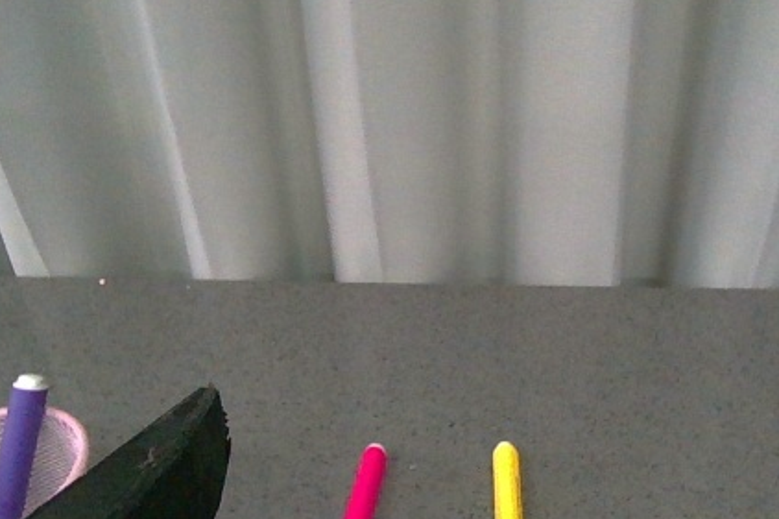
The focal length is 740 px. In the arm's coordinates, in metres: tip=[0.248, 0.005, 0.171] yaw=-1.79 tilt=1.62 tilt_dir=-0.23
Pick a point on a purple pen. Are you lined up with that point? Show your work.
Purple pen: at (26, 398)
Going straight down, the gripper lands: below the image
Error right in the image ≈ -0.220 m
Error up in the image ≈ 0.202 m
Image right, in the arm's axes = (cos(yaw), sin(yaw)) = (cos(-1.79), sin(-1.79)) = (-0.217, -0.976)
Image up, in the arm's axes = (-sin(yaw), cos(yaw)) = (0.976, -0.217)
Move = error right × image right + error up × image up = -0.220 × (-0.217, -0.976) + 0.202 × (0.976, -0.217) = (0.245, 0.171) m
New position = tip + move = (0.248, 0.005) + (0.245, 0.171) = (0.493, 0.176) m
Distance to move = √(0.245² + 0.171²) = 0.299 m
Lined up (within 0.02 m)? 0.299 ≥ 0.02, so no
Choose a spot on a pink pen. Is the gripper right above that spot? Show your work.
Pink pen: at (364, 499)
Going straight down, the gripper lands: below the image
Error right in the image ≈ -0.069 m
Error up in the image ≈ 0.233 m
Image right, in the arm's axes = (cos(yaw), sin(yaw)) = (cos(-1.79), sin(-1.79)) = (-0.217, -0.976)
Image up, in the arm's axes = (-sin(yaw), cos(yaw)) = (0.976, -0.217)
Move = error right × image right + error up × image up = -0.069 × (-0.217, -0.976) + 0.233 × (0.976, -0.217) = (0.242, 0.017) m
New position = tip + move = (0.248, 0.005) + (0.242, 0.017) = (0.490, 0.022) m
Distance to move = √(0.242² + 0.017²) = 0.243 m
Lined up (within 0.02 m)? 0.243 ≥ 0.02, so no
